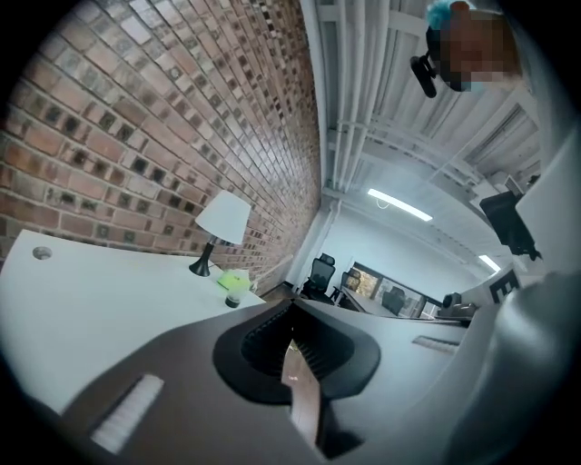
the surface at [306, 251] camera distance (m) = 3.46
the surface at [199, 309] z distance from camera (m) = 0.32
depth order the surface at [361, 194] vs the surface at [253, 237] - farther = surface at [361, 194]
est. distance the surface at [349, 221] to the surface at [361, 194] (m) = 0.77
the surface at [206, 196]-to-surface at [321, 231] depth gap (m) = 2.84
